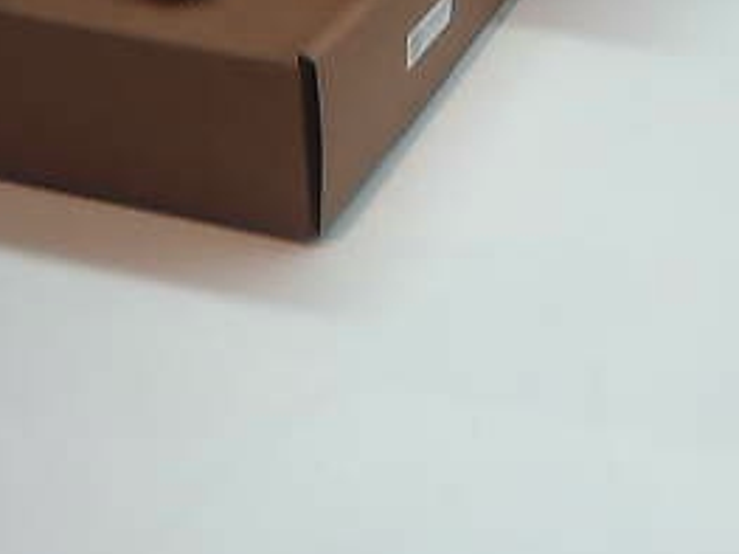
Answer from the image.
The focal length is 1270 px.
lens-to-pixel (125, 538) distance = 11.7 inches
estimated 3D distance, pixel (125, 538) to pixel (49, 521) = 0.7 inches
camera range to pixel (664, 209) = 15.4 inches
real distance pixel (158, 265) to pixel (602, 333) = 5.1 inches
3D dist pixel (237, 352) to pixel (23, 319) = 2.4 inches
